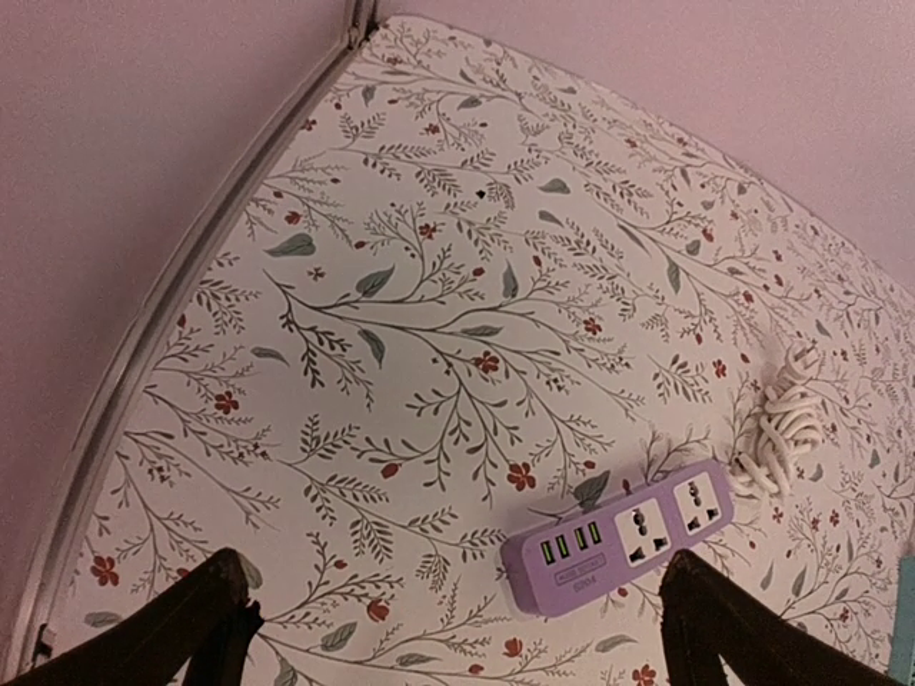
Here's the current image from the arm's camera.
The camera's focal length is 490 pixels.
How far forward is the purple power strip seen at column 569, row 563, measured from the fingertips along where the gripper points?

104 millimetres

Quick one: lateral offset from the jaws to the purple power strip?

right by 63 millimetres

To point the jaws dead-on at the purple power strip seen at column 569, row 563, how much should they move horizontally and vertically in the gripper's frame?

right by 63 millimetres, down by 126 millimetres

